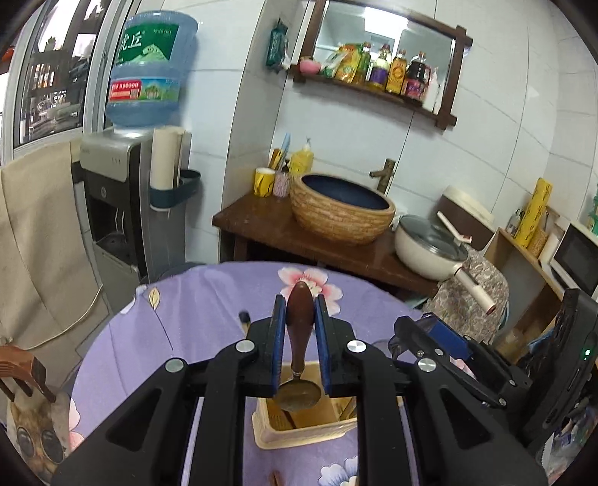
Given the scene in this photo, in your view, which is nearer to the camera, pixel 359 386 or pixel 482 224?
pixel 359 386

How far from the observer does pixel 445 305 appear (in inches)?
26.43

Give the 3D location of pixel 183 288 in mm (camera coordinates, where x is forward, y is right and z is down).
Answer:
(420, -231, 92)

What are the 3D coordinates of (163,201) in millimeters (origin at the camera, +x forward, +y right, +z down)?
(568, -381, -116)

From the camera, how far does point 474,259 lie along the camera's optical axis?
662 millimetres

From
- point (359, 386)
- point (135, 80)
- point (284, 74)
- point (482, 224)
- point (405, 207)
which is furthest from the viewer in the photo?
point (405, 207)

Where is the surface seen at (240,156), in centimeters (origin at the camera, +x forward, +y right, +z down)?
(77.5, -20.9, -30.9)

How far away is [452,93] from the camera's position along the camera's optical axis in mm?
690

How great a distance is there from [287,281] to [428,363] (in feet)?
1.540

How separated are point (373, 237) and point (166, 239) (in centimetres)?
72.8

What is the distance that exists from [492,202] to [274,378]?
130.7 cm

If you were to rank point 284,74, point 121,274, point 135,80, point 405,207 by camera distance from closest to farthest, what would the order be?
point 135,80, point 121,274, point 284,74, point 405,207

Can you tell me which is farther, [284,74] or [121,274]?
[284,74]

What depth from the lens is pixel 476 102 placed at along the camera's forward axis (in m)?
0.690

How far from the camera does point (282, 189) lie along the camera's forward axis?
3.177 ft

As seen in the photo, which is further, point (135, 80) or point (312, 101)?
point (312, 101)

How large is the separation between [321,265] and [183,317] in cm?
44.7

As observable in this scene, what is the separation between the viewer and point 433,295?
668mm

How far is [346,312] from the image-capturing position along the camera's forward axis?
1.597ft

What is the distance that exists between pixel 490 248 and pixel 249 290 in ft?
4.121

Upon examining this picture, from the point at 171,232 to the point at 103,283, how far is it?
45.3 cm

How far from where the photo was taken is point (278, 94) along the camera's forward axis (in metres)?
0.869

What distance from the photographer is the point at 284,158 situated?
1.010 meters
